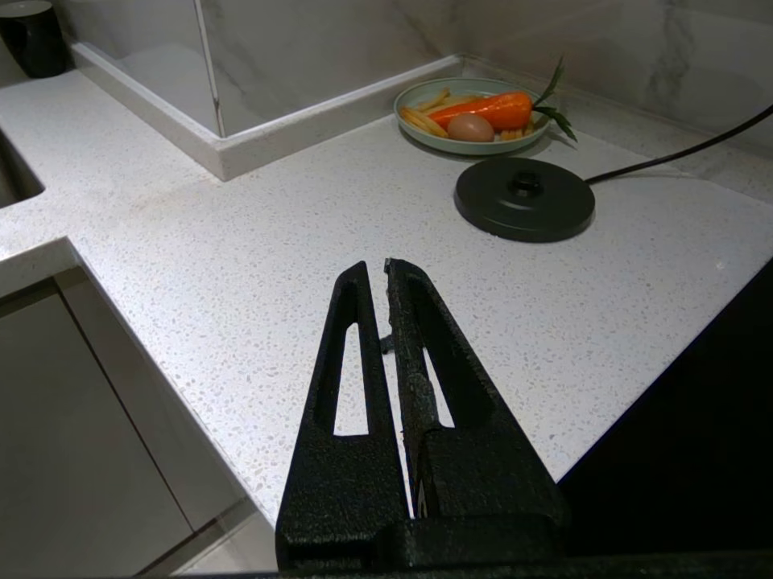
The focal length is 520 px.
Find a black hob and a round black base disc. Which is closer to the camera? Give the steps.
Black hob: at (717, 471), depth ≈ 32.6 cm
Round black base disc: at (524, 199), depth ≈ 53.0 cm
Compare the depths: 32.6 < 53.0
Closer: black hob
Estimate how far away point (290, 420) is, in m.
0.368
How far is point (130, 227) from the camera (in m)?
0.542
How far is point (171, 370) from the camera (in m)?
0.404
